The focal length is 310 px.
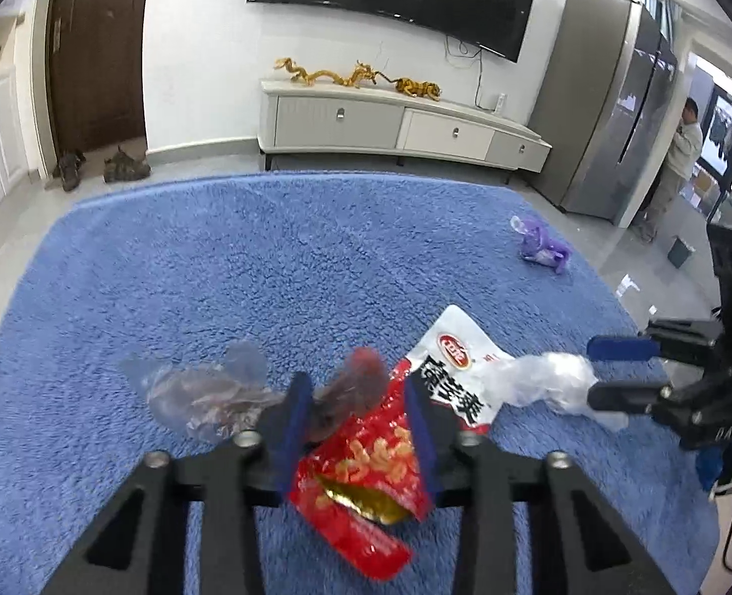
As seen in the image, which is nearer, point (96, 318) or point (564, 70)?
point (96, 318)

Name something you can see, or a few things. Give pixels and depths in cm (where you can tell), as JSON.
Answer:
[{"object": "TV stand", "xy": [404, 120], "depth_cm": 126.7}, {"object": "blurred clear wrapper", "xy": [202, 398]}, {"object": "fridge", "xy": [611, 105]}]

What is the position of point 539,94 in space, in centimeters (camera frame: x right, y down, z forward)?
(123.5, -143.5, 159.2)

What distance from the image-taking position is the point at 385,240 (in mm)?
252

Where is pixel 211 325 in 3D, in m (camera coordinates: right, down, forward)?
(-0.089, 0.016, 0.163)

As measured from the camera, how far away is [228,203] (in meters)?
0.248

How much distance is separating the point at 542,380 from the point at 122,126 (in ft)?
7.844

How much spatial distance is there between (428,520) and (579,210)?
232.1 centimetres

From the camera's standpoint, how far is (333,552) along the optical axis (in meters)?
0.098

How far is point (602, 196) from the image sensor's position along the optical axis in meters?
1.717

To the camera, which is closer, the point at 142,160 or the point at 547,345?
the point at 547,345

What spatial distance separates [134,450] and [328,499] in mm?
96

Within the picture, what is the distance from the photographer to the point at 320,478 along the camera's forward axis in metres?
0.108

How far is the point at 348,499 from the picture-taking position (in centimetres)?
10.1

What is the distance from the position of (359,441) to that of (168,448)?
3.57 inches

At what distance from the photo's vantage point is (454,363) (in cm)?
17.2

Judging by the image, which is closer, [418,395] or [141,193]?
[418,395]

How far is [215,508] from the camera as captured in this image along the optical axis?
0.049 meters
